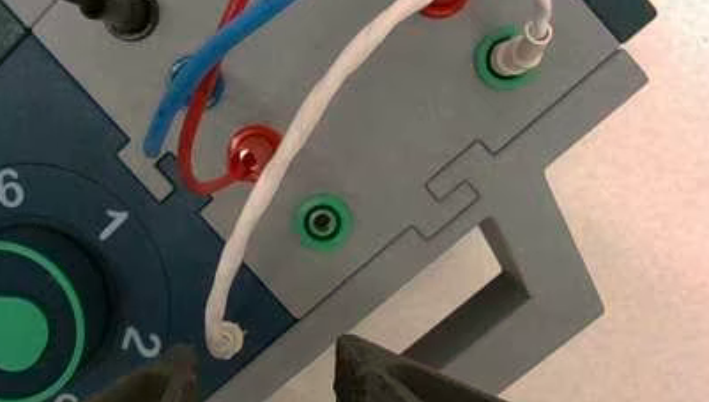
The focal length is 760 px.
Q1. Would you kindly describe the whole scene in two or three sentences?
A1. A grey and dark blue panel lies at an angle on a pale surface, with red, blue and white cables running across it and red and green rings around some of its sockets. At the left is part of a round dial with a green centre and white numbers around it. Two dark gripper tips reach in from the bottom edge.

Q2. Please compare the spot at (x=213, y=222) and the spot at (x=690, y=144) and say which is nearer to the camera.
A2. The spot at (x=213, y=222)

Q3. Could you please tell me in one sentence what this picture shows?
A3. It shows a close-up of a grey and dark blue panel with coloured sockets, several cables and part of a numbered dial.

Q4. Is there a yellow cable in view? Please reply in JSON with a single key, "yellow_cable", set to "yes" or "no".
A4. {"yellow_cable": "no"}

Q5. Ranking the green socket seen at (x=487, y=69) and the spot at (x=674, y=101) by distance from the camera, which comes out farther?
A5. The spot at (x=674, y=101)

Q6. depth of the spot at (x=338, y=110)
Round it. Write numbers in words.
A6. Eighteen centimetres

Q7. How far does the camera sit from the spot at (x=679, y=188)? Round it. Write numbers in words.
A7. Twenty-eight centimetres

